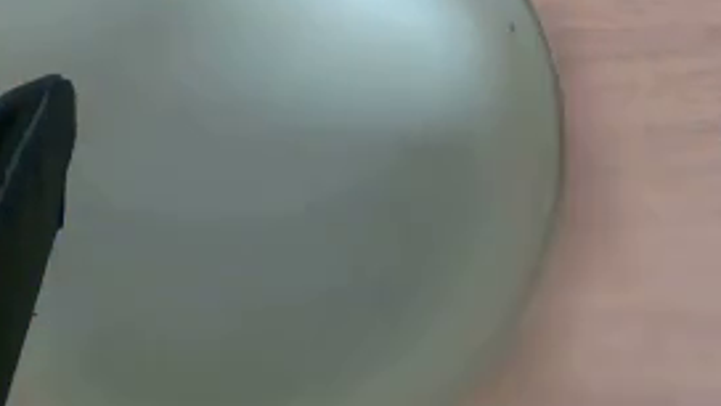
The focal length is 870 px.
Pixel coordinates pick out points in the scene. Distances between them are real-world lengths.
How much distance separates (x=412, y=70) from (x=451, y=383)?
0.079 meters

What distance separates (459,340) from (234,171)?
7.1cm

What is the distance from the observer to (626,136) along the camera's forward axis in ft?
0.744

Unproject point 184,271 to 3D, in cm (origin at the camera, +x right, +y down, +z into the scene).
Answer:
(-4.2, 1.6, 21.3)

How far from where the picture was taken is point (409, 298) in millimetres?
206

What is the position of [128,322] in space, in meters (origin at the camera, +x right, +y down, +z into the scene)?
(-0.055, 0.028, 0.208)

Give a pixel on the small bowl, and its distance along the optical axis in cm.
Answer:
(229, 168), 22.3 cm

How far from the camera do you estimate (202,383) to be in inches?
7.93

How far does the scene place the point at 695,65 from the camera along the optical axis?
0.760 feet

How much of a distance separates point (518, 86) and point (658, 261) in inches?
2.16

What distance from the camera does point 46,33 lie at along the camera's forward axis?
0.238 metres

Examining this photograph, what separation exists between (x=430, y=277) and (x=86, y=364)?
0.270 feet

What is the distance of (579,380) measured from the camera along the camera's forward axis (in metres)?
0.211

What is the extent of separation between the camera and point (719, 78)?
0.754 ft

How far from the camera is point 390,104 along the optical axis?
22.3cm
